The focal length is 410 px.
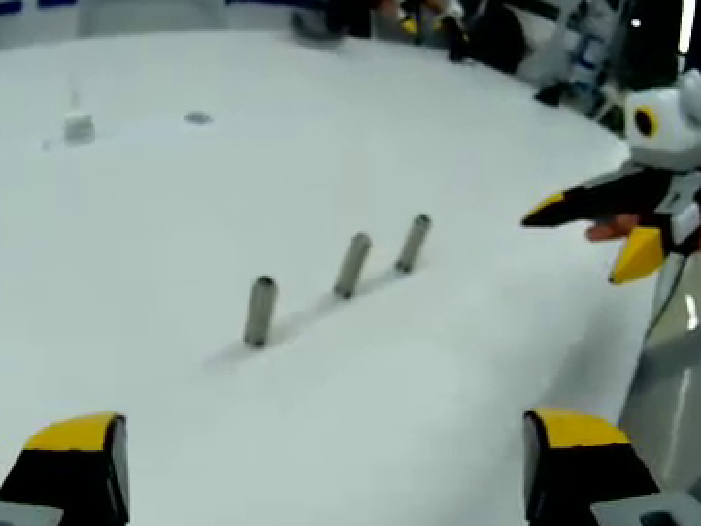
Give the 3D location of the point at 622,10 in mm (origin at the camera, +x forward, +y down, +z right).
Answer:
(2293, -1917, 2233)

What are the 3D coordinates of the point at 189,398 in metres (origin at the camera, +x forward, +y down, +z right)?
(0.225, 0.083, -0.095)

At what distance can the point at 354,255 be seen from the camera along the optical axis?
0.987 ft

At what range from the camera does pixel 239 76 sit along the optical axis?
0.68m

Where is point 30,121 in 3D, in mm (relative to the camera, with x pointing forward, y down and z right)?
(400, -180, -422)

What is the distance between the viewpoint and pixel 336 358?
0.920 ft

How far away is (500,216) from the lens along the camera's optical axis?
0.51 metres

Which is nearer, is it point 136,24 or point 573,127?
point 136,24

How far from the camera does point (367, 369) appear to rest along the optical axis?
0.917ft

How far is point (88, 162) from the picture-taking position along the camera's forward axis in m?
0.37

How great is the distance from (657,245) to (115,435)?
0.29 meters

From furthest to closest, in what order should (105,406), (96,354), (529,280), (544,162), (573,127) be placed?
(573,127)
(544,162)
(529,280)
(96,354)
(105,406)

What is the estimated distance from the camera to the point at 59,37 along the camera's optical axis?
1.42 metres

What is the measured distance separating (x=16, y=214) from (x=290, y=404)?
295 mm

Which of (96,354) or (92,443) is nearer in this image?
(92,443)

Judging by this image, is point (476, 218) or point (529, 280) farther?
point (476, 218)

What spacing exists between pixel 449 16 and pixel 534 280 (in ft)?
4.65

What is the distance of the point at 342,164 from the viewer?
505 millimetres

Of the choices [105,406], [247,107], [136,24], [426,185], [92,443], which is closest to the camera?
[92,443]

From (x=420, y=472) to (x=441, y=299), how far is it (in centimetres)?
16.4

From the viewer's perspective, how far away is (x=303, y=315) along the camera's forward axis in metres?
0.30

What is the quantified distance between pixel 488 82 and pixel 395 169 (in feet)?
3.39

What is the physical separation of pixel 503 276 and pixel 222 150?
1.133 feet
